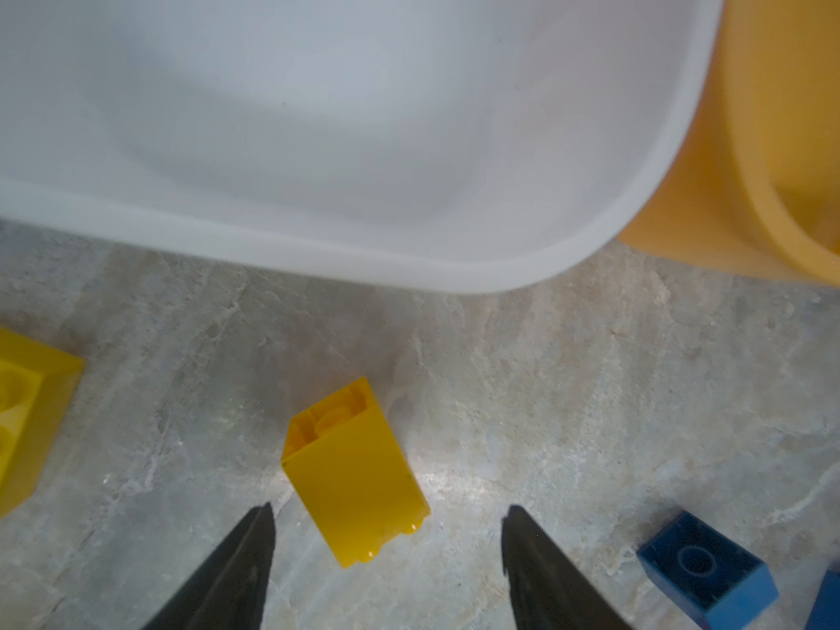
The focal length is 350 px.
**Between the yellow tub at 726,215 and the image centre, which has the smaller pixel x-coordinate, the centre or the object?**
the centre

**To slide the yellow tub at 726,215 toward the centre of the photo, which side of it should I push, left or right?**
right

